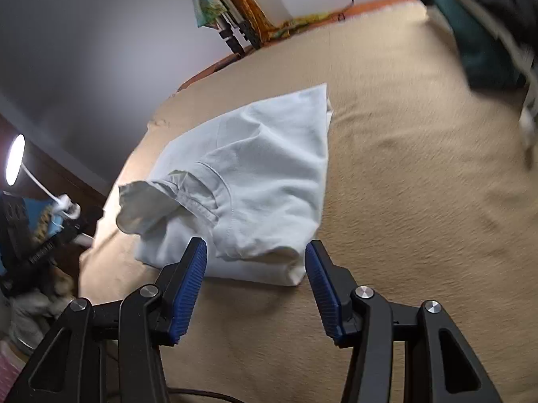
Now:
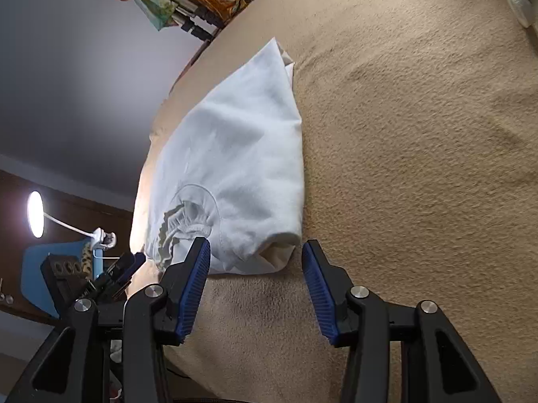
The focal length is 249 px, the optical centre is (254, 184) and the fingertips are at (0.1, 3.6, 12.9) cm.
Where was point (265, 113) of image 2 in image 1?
[300, 145]
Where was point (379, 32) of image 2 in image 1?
[414, 115]
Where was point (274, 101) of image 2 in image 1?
[312, 137]
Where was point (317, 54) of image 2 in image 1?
[357, 113]
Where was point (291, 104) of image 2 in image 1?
[325, 147]
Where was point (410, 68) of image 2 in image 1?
[431, 153]
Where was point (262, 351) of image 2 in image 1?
[250, 356]
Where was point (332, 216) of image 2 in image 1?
[346, 250]
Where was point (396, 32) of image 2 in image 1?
[428, 120]
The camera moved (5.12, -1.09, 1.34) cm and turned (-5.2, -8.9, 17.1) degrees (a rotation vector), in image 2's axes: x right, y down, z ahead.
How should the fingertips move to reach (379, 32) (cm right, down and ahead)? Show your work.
Match in image 1: (414, 115)
Lens distortion: too large to triangulate
Estimated depth ≈ 13.0 cm
Right of the camera ≈ 8.6 cm
Down from the camera ≈ -10.4 cm
Offset = (right, down, depth) − fingertips = (8.6, -10.4, 13.0) − (0.1, 3.6, 12.9) = (8.5, -14.0, 0.1) cm
Would closing now pinch that exact spot? no
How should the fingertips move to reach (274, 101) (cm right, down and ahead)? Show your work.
Match in image 1: (312, 137)
Lens distortion: small
With the camera's turn undone = (312, 137) rotated by (5.2, 8.9, -17.1) degrees = (335, 88)
Shift in x = 335 − 274 = 61 px
Pixels from centre = 335 − 254 = 81 px
Depth = (focal length × move right − pixels from centre × move ahead) / shift = (249 × 5.12 − 81 × 1.34) / 61 = (1274.88 − 108.54) / 61 = 1166.34 / 61 = 19.1 cm
Right of the camera ≈ 1.6 cm
Down from the camera ≈ -6.7 cm
Offset = (right, down, depth) − fingertips = (1.6, -6.7, 19.1) − (0.1, 3.6, 12.9) = (1.5, -10.3, 6.2) cm
Would closing now pinch that exact spot? no
